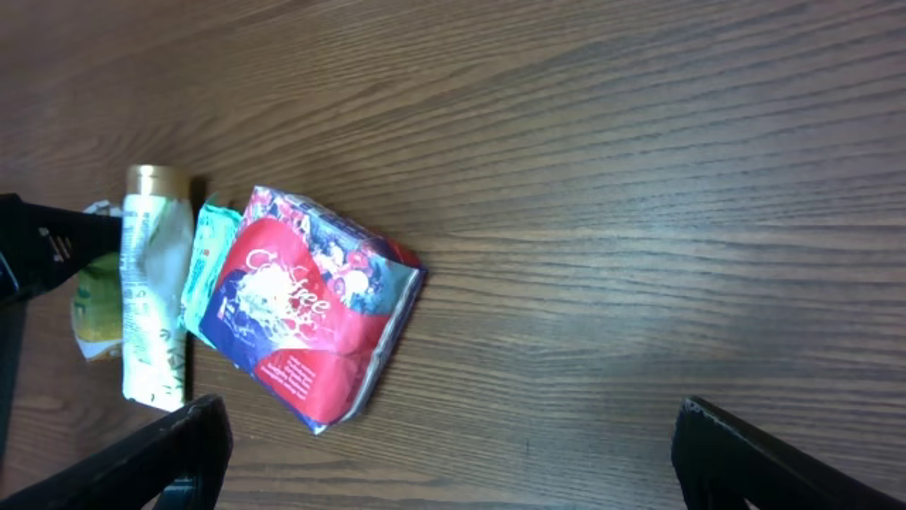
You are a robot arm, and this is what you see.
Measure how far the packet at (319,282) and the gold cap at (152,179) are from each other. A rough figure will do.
about 8 in

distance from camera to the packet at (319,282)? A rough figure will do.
about 11 in

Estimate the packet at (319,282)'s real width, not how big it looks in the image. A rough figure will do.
about 5 in

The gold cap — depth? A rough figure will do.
about 15 in

